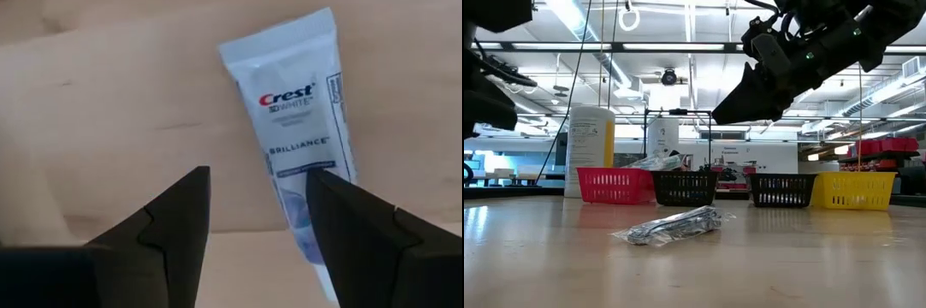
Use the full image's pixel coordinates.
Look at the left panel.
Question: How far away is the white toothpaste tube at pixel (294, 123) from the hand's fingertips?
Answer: Roughly 2 cm

